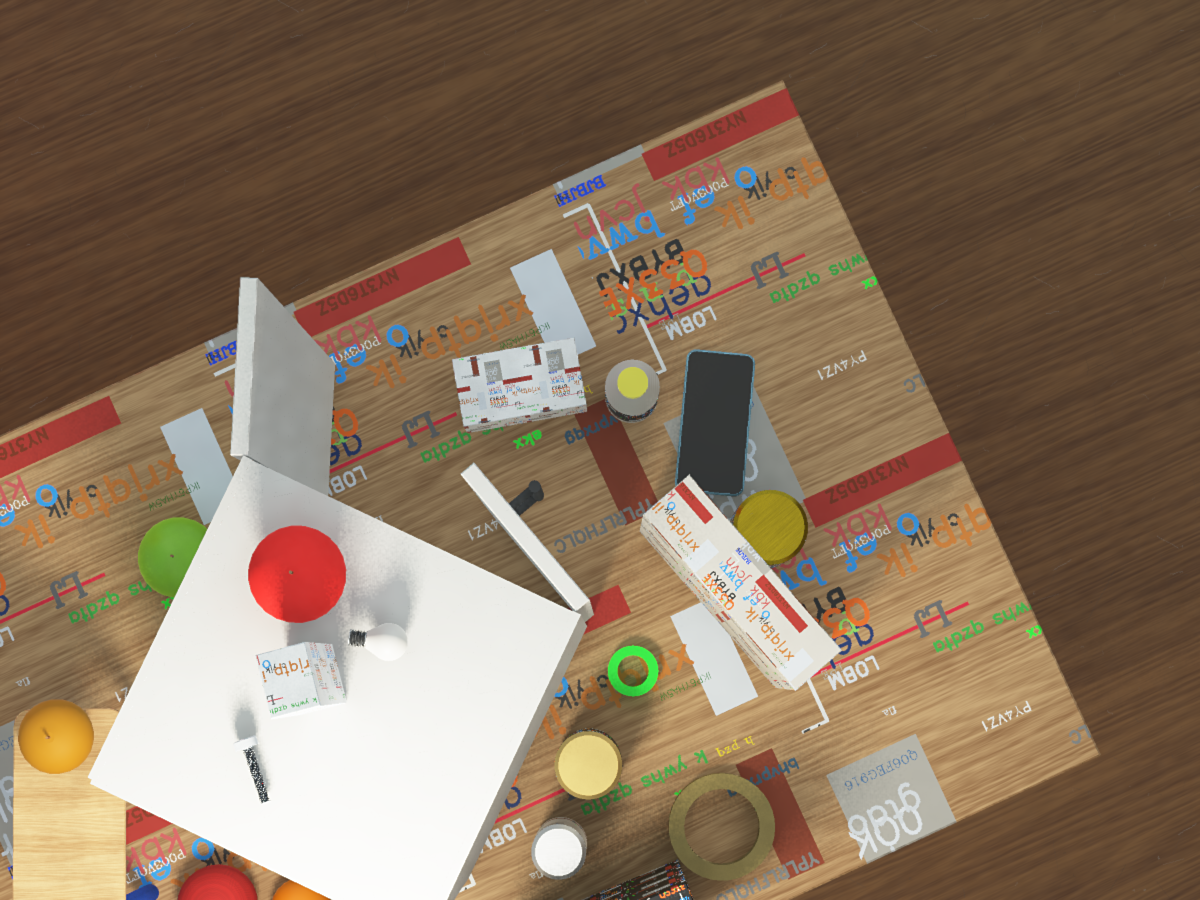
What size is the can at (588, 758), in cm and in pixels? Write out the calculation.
Actual span ~ 6.7 cm
Edge pixels: (588, 729), (588, 798)
Span in the image = 798 - 729 = 69 px
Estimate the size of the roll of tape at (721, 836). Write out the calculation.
Actual span ~ 10.7 cm
Edge pixels: (721, 773), (721, 880)
Span in the image = 880 - 773 = 107 px
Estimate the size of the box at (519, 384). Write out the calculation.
Actual span ~ 12.4 cm
Edge pixels: (458, 396), (580, 374)
Span in the image = sqrt((580 - 458)**2 + (396 - 374)**2) = 124 px
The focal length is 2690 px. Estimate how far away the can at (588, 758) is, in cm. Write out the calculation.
Distance from the camera = focal length * actual span / span in the image = 2690 * 6.7 / 69 = 261.2 cm
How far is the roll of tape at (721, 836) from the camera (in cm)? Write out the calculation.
Distance from the camera = focal length * actual span / span in the image = 2690 * 10.7 / 107 = 269.0 cm
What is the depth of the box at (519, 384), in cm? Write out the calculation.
Distance from the camera = focal length * actual span / span in the image = 2690 * 12.4 / 124 = 269.0 cm
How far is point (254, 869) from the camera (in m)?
2.724
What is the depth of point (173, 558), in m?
2.675
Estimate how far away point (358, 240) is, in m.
3.550
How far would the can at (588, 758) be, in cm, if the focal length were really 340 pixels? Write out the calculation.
Distance from the camera = focal length * actual span / span in the image = 340 * 6.7 / 69 = 33.0 cm
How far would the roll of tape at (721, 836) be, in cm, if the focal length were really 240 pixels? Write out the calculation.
Distance from the camera = focal length * actual span / span in the image = 240 * 10.7 / 107 = 24.0 cm
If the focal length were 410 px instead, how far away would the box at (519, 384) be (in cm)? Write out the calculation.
Distance from the camera = focal length * actual span / span in the image = 410 * 12.4 / 124 = 41.0 cm
